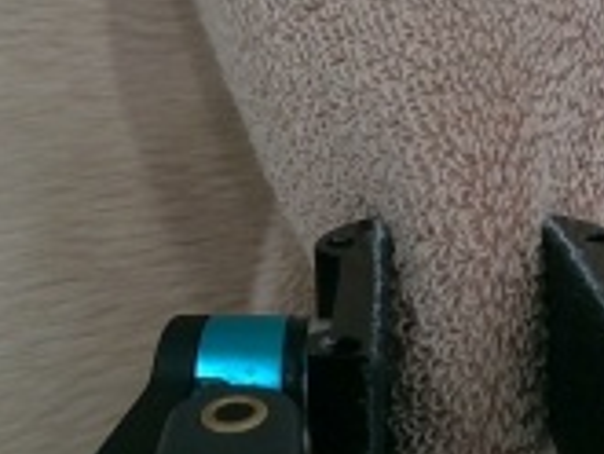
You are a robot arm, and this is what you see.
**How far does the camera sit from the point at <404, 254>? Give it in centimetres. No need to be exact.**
approximately 10 cm

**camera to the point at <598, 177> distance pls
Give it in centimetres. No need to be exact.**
approximately 11 cm

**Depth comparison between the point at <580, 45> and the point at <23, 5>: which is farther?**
the point at <23, 5>

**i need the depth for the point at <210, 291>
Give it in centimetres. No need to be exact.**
approximately 14 cm

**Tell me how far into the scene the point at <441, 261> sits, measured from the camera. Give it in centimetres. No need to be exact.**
approximately 10 cm

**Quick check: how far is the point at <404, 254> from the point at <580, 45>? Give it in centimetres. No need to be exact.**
approximately 5 cm

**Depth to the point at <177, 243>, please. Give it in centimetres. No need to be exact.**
approximately 15 cm

